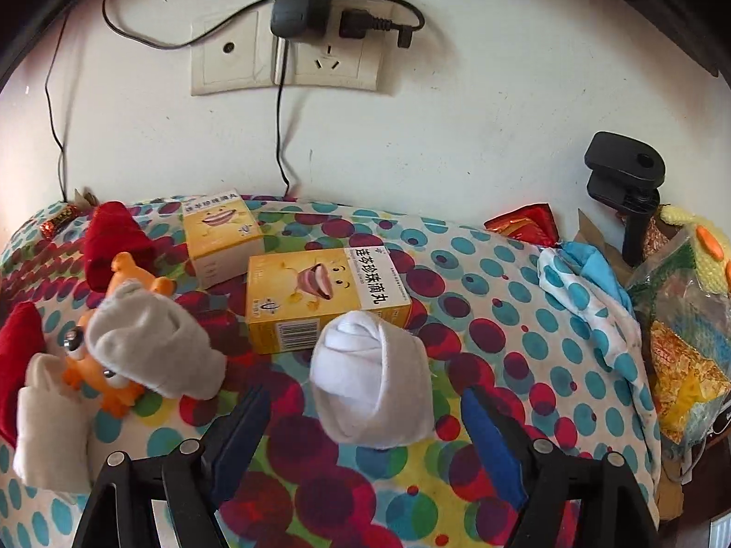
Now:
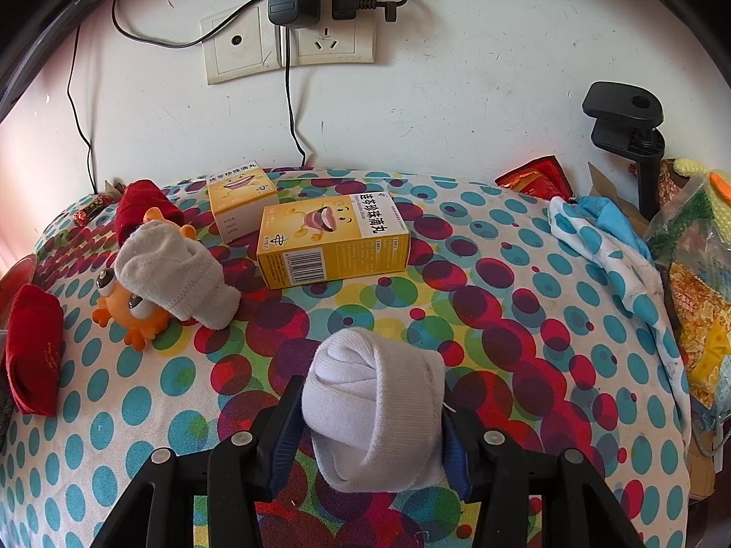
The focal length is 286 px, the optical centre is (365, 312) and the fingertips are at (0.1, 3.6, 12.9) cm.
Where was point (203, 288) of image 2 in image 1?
[190, 366]
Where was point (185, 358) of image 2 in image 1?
[172, 429]
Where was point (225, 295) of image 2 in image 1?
[211, 364]
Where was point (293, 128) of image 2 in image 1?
[278, 153]
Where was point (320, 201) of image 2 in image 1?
[311, 255]
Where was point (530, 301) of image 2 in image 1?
[520, 365]
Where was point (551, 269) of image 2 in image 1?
[539, 327]
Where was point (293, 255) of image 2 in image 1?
[286, 325]
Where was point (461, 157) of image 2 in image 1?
[453, 199]
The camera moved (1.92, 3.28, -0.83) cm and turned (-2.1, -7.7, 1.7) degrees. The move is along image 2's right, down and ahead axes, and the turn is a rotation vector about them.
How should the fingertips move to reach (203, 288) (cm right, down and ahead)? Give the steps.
Same point in image 1: (190, 366)
Lens distortion: too large to triangulate
Estimated depth ≈ 12.4 cm
Right of the camera ≈ -8.0 cm
Down from the camera ≈ -1.2 cm
From the fingertips = (right, down, depth) - fingertips = (-8.0, -1.2, 12.4) - (0.1, 3.6, 12.9) = (-8.1, -4.8, -0.5) cm
If I closed now, would that point be between the fingertips? no
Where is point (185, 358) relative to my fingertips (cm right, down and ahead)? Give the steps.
Same point in image 1: (172, 429)
Lens distortion: too large to triangulate
Estimated depth ≈ 13.6 cm
Right of the camera ≈ -10.1 cm
Down from the camera ≈ 2.6 cm
From the fingertips = (right, down, depth) - fingertips = (-10.1, 2.6, 13.6) - (0.1, 3.6, 12.9) = (-10.2, -1.0, 0.7) cm
If I closed now, would that point be between the fingertips? no
